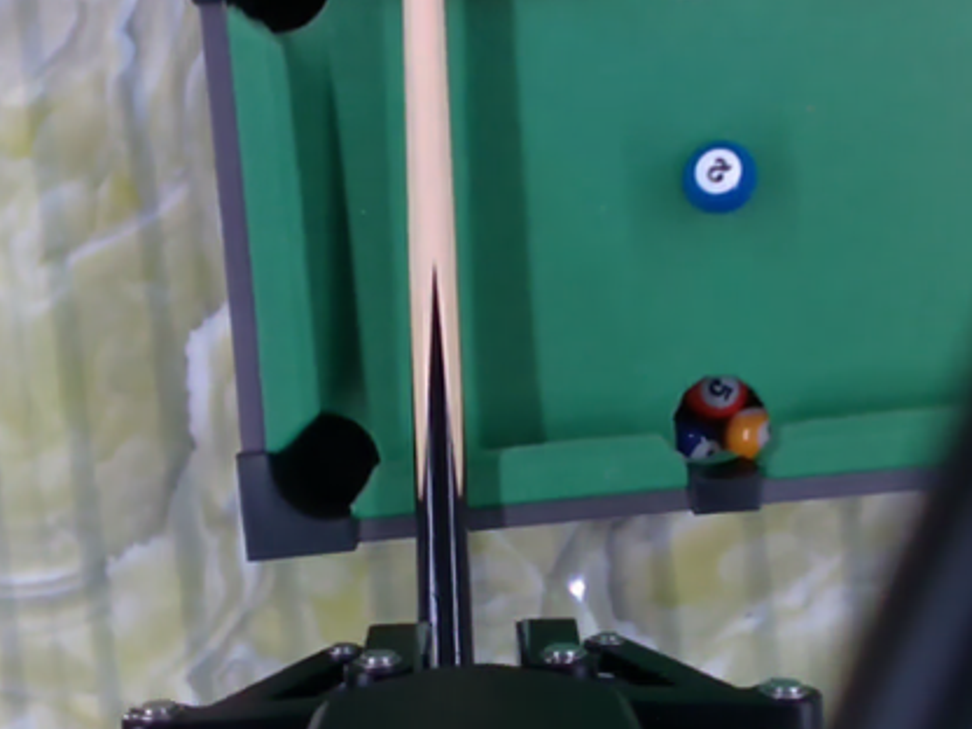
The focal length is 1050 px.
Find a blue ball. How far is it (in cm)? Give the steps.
Position in the image: (720, 167)
Edge pixels: (683, 176), (755, 176)
Size in pixels = 755 − 683 = 72 px
Actual size ≈ 2.4 cm
Distance = focal length × actual size / size in pixels = 1050 × 2.4 / 72 = 35.0 cm
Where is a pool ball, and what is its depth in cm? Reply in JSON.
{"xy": [716, 398], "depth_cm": 40.2}
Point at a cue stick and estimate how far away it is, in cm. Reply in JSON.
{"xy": [426, 47], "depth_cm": 34.6}
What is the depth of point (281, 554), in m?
0.36
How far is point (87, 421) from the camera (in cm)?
43.9
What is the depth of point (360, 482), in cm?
37.7
